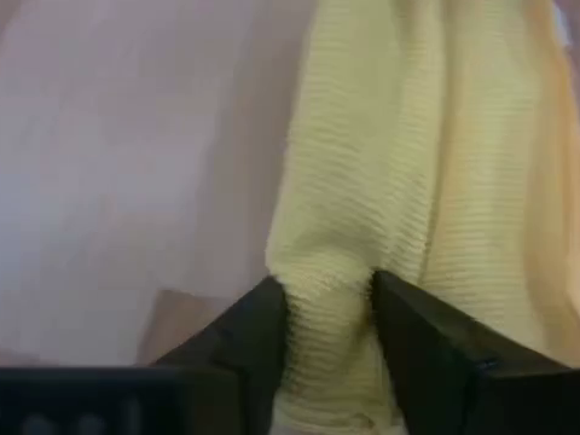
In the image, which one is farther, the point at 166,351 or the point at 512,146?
the point at 512,146

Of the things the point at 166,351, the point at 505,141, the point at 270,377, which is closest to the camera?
the point at 270,377

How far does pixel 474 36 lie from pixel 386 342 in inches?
4.03

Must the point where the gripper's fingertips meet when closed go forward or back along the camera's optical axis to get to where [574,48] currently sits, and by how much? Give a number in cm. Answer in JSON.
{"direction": "forward", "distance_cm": 2.6}

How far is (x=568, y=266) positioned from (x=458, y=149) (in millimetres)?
46

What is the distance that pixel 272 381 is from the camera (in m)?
0.081

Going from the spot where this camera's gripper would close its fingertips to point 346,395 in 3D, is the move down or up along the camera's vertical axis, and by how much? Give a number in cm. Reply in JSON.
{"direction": "down", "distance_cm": 2.6}

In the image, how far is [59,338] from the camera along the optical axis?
97 mm

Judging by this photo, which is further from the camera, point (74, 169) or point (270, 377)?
point (74, 169)

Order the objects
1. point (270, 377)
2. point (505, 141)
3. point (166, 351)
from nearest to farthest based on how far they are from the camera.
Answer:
point (270, 377) → point (166, 351) → point (505, 141)

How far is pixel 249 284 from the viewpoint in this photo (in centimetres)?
10.5

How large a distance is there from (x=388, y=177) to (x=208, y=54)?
67mm

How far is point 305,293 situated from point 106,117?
0.076 metres

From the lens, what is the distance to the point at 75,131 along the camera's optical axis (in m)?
0.112

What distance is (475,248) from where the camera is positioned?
0.111 metres

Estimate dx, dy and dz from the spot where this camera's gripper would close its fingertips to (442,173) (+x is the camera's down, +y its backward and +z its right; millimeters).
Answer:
(-32, -9, 35)

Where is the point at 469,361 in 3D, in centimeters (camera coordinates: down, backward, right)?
(2.3, -6.1, 2.8)

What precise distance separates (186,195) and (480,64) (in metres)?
0.101

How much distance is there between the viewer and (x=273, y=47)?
0.412ft

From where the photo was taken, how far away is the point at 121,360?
3.82 inches

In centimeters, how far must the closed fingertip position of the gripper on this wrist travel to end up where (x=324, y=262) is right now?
0.9

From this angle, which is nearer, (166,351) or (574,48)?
(166,351)

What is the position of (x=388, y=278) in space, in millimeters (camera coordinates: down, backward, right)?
(15, -99, 25)

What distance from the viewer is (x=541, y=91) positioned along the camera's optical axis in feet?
0.414

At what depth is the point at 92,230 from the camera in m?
0.105

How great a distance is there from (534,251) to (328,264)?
0.062 metres

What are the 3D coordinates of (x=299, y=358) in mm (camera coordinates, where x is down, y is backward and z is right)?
(35, -98, 2)
